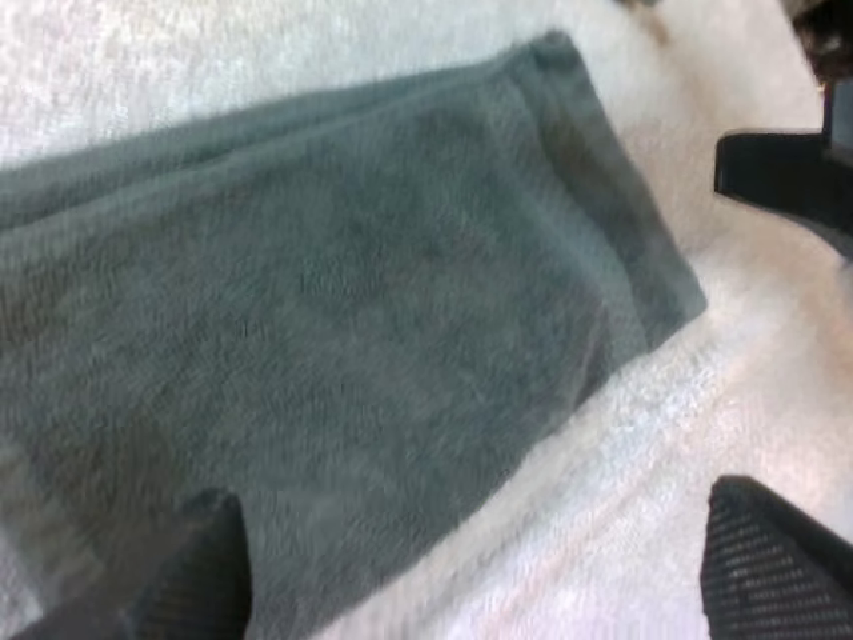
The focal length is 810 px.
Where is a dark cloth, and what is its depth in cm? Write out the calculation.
Position in the image: (324, 306)
Opposite edges: (286, 101), (406, 567)
Size in the image = √((406 - 286)² + (567 - 101)²) = 481 px
True size ≈ 15.5 cm
Depth = focal length × true size / size in the image = 810 × 15.5 / 481 = 26.1 cm
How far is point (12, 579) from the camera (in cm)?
19.3
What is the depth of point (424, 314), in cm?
28.5
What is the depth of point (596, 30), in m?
0.381
